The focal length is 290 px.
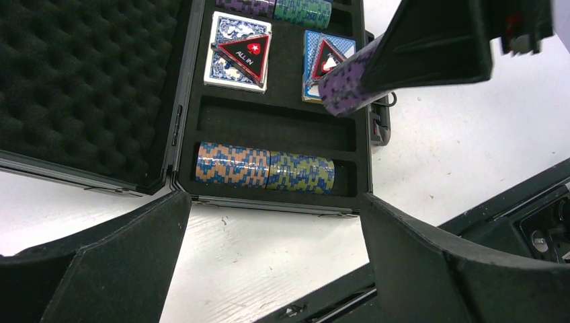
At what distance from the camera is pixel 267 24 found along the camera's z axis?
13.18 inches

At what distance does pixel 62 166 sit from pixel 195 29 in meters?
0.20

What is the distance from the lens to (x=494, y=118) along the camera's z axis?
471 mm

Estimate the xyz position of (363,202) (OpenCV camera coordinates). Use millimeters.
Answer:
(39, 18, 142)

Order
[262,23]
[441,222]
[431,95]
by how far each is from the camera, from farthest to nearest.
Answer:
[431,95] → [441,222] → [262,23]

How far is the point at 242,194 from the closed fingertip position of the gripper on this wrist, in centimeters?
13.5

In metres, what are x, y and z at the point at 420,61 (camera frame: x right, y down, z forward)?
(0.082, -0.062, 0.172)

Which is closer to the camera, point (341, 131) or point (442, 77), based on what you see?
point (442, 77)

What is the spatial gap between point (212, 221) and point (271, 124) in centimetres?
12.6

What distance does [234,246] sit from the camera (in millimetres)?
314

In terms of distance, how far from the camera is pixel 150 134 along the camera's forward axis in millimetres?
275

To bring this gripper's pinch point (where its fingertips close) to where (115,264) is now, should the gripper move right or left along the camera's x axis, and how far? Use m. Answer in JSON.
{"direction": "left", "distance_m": 0.044}

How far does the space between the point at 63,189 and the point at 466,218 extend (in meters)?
0.49

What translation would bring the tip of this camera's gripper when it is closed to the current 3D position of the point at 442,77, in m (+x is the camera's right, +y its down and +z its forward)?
(0.097, -0.067, 0.016)

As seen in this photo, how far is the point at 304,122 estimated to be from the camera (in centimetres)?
34.0

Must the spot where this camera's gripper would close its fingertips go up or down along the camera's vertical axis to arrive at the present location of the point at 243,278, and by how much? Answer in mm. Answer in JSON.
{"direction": "down", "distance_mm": 104}

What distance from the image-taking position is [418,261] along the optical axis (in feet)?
0.27

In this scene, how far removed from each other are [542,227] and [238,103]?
473 millimetres

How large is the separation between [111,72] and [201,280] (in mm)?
215

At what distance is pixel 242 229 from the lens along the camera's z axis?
0.32m

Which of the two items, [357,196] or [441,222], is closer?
[357,196]

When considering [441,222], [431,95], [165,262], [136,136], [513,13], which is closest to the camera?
[165,262]

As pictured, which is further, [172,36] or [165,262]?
[172,36]

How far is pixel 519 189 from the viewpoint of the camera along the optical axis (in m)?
0.44

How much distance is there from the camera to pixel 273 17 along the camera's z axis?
0.34 m

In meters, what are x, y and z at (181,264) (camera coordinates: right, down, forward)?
(-0.105, 0.102, 0.296)

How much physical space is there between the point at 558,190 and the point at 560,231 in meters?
0.07
